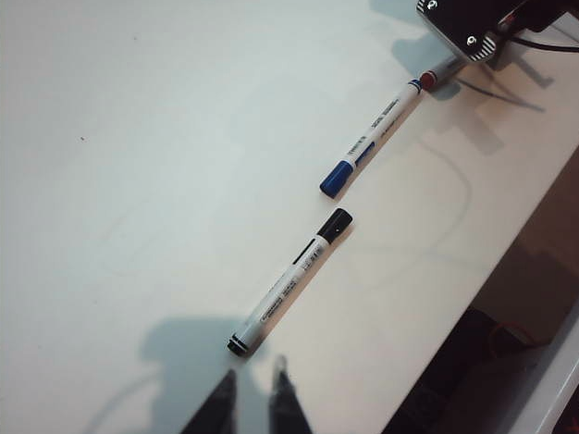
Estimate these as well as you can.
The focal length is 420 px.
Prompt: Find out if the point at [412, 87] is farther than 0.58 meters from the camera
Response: no

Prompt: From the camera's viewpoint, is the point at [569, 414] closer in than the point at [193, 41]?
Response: yes

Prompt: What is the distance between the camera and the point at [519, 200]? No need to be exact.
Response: 0.37 meters

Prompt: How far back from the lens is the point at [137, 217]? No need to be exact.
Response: 0.36 meters

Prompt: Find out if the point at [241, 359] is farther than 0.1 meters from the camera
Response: yes

